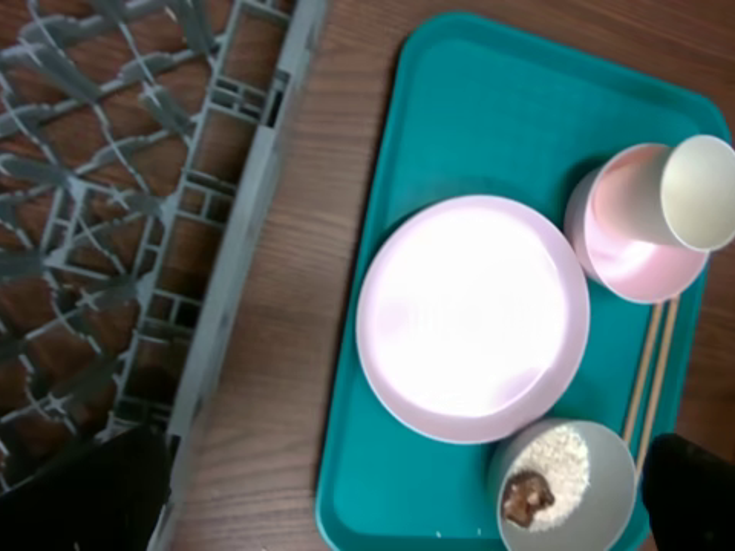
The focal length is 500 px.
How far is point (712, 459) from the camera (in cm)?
8.0
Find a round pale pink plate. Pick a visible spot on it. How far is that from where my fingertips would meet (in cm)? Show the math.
Where the fingertips would meet: pixel (403, 452), depth ~ 9.5 cm
Round pale pink plate: pixel (473, 311), depth ~ 38.5 cm
Ahead = object depth - fingertip depth = 38.5 - 9.5 = 29.0 cm
Right of the fingertips ~ 5.1 cm
Down from the fingertips ~ -0.7 cm
Total distance = sqrt(ahead**2 + right**2 + down**2) = sqrt(29.0**2 + 5.1**2 + (-0.7)**2) = 29.5 cm
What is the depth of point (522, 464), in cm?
39.9
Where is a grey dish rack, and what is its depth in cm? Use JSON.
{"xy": [89, 245], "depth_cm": 30.4}
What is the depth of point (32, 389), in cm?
30.7
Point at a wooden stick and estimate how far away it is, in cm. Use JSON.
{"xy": [650, 414], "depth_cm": 44.1}
